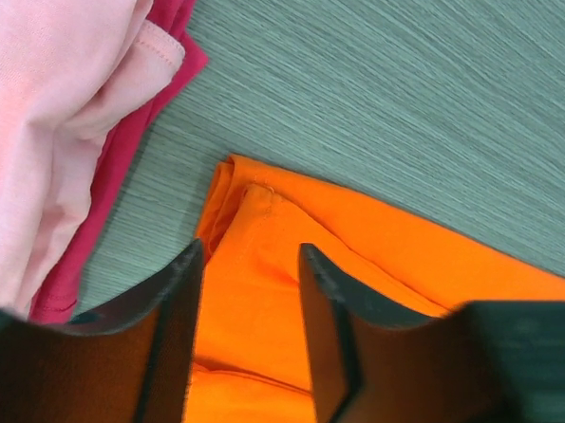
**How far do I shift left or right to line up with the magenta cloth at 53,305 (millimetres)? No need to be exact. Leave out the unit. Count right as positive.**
-98

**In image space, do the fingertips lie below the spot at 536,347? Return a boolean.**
False

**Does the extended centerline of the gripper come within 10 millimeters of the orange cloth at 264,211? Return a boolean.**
False

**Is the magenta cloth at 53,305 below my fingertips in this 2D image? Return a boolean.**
True

